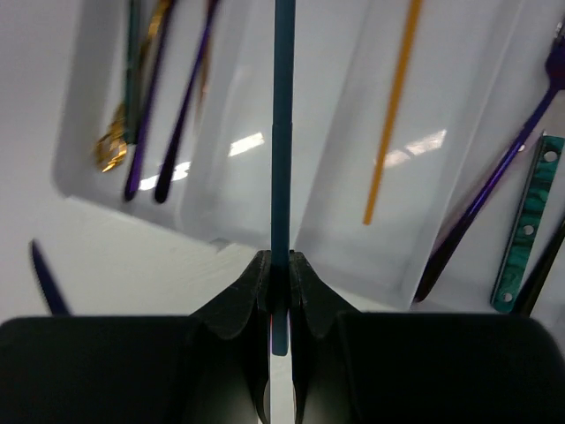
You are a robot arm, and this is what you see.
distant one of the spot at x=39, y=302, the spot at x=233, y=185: The spot at x=39, y=302.
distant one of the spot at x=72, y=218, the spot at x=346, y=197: The spot at x=72, y=218.
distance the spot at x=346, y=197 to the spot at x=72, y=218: 22.8 cm.
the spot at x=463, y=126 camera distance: 22.1 cm.
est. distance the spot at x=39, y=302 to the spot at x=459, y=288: 34.9 cm.
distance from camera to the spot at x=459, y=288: 23.5 cm.
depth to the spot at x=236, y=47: 24.4 cm.
